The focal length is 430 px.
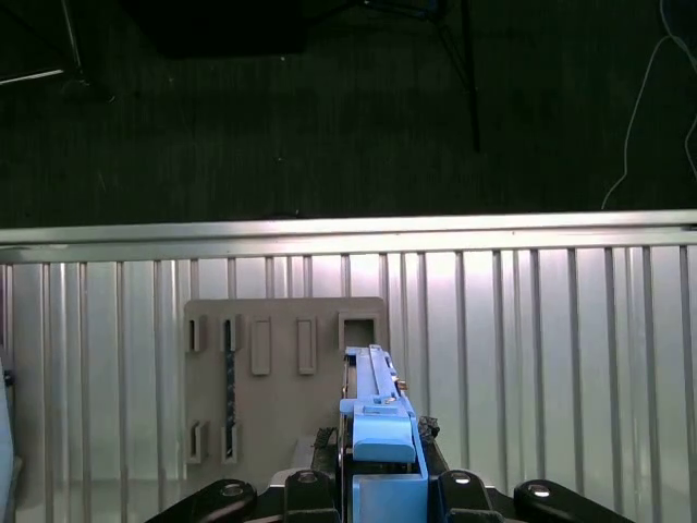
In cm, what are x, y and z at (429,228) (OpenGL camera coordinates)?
(8.4, 4.0, -45.1)

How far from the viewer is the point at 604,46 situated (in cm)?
130.7

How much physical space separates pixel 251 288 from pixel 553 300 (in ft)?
1.040

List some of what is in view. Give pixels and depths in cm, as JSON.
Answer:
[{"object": "grey slotted fixture plate", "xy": [284, 369], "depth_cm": 43.8}]

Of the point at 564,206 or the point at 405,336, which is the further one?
the point at 564,206

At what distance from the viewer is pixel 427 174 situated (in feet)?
4.206

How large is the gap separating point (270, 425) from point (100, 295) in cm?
22.4

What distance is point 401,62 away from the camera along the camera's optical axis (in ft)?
4.213

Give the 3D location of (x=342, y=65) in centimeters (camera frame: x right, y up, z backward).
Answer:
(-1.9, 59.9, -128.4)

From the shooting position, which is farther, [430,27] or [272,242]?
[430,27]

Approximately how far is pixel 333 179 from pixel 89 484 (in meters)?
0.990

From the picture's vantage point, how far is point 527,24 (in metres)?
1.302

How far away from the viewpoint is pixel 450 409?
446 millimetres

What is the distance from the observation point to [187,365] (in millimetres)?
440

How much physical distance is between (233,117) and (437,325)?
1.063 m

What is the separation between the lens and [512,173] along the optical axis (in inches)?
50.70

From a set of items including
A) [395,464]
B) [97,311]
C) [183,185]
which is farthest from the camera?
[183,185]

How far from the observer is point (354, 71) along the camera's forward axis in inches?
50.53
